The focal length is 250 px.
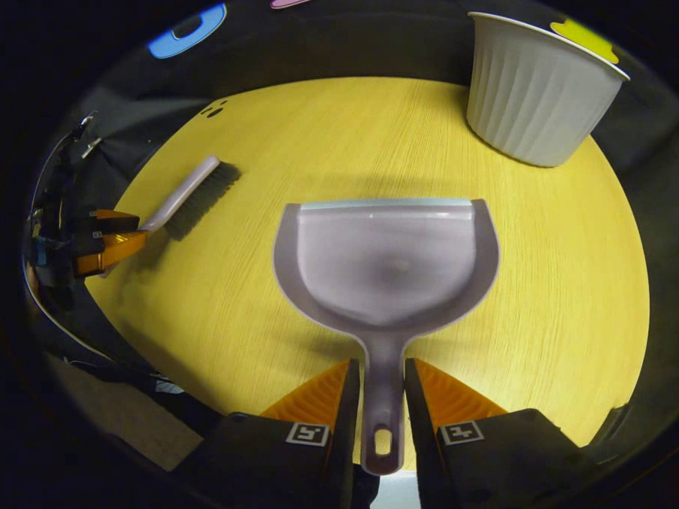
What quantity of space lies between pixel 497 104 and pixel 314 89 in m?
0.398

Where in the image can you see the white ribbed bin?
(536, 89)

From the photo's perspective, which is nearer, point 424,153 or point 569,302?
point 569,302

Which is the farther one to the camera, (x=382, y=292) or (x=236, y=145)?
(x=236, y=145)

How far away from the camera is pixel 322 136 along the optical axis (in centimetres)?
32.2

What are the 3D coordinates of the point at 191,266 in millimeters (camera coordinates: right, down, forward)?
(-200, 16, 276)

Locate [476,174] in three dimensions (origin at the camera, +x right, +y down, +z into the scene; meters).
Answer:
(0.164, -0.116, 0.245)

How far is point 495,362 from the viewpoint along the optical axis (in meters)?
0.160

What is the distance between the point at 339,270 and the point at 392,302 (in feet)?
0.173

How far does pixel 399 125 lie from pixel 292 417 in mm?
392

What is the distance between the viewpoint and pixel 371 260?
194 mm

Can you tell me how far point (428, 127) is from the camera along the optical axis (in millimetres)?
294

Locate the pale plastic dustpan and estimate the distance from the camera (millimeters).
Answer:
(386, 262), 191 millimeters

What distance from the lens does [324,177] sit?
284mm

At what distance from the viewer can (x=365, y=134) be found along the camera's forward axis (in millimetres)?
307

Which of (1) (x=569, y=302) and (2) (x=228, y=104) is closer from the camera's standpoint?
(1) (x=569, y=302)

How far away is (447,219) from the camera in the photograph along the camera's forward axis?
0.599ft

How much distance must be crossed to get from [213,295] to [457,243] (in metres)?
0.263

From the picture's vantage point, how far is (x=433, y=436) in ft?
0.201
